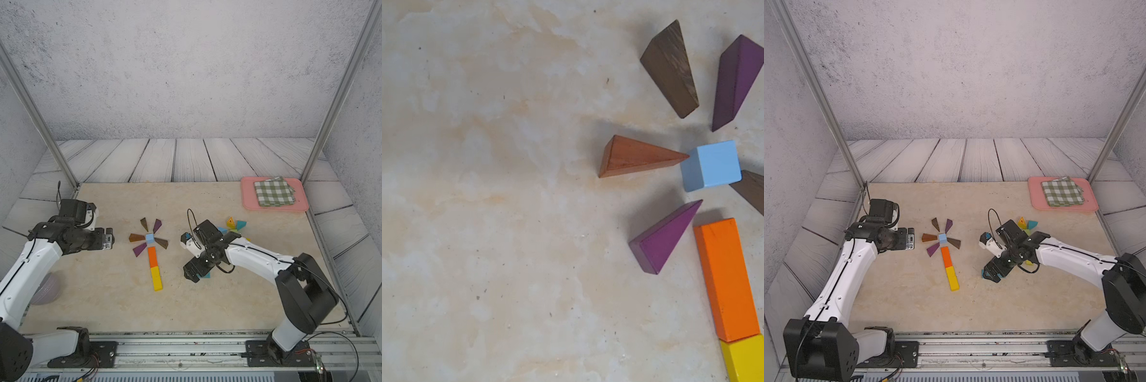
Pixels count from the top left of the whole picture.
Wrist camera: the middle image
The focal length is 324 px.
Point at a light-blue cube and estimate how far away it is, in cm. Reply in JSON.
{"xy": [714, 166], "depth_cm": 24.1}
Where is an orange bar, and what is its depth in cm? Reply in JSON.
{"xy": [726, 278], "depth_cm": 25.5}
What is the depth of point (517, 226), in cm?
25.8
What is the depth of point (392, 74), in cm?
25.6
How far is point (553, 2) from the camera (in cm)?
26.6
